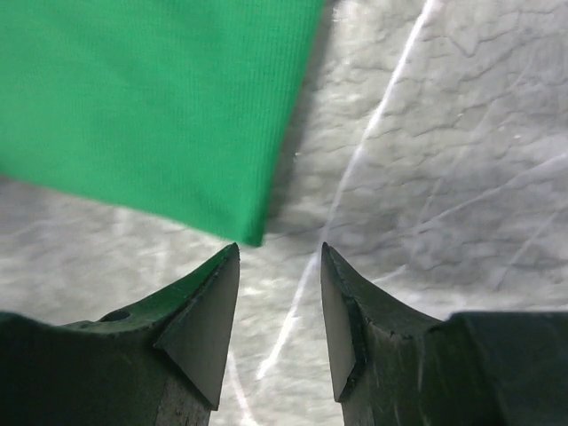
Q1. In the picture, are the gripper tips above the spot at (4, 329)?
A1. Yep.

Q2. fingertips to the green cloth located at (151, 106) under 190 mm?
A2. Yep.

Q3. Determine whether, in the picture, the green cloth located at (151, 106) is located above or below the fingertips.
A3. Above.

